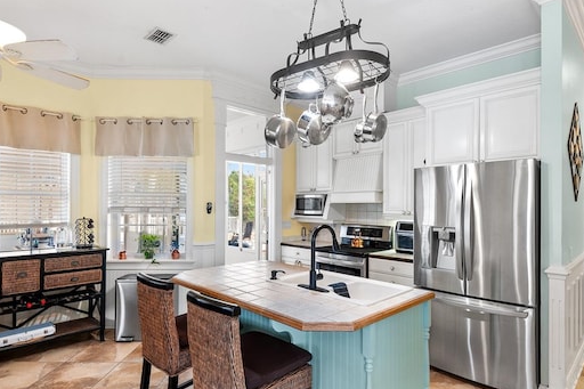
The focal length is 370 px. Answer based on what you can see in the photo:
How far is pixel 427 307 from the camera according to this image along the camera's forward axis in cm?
231

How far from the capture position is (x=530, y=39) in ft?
11.0

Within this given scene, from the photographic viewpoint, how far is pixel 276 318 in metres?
1.80

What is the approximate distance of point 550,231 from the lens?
2673 mm

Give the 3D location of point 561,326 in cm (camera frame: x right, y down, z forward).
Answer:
(188, 92, 261)

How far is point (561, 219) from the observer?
2640 millimetres

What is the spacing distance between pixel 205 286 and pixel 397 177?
2.55 metres

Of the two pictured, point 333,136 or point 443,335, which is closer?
point 443,335

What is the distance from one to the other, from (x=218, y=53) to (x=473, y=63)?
260 cm

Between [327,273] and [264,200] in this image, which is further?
[264,200]

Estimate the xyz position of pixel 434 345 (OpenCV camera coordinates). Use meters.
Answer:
(1.21, 1.29, 3.20)

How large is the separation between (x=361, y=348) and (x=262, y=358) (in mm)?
499

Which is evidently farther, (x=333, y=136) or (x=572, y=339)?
(x=333, y=136)

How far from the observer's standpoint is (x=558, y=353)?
262cm

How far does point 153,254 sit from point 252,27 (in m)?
2.69

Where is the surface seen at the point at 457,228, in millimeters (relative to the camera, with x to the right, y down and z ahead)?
(1349, 278, 3043)

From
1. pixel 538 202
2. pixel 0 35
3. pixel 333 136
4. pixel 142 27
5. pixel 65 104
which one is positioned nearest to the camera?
pixel 0 35

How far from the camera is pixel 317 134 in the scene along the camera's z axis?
7.83ft

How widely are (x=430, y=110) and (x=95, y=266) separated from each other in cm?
369

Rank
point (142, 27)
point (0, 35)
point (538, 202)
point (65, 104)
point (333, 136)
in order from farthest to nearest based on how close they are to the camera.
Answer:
point (333, 136)
point (65, 104)
point (142, 27)
point (538, 202)
point (0, 35)

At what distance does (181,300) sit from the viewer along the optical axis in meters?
4.20

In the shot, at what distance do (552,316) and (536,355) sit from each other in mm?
316

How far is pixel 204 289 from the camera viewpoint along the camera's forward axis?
2318 mm
